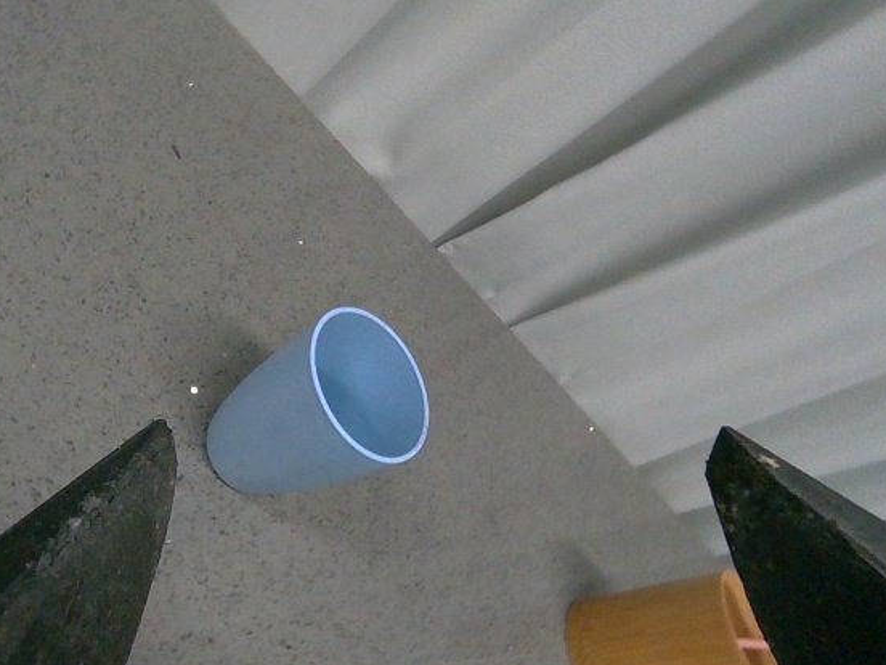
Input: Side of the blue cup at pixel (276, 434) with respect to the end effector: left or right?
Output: left
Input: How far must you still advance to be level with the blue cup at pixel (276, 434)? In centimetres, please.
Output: 15
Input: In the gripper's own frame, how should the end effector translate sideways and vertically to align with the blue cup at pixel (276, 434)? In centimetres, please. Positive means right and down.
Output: (-6, 12)
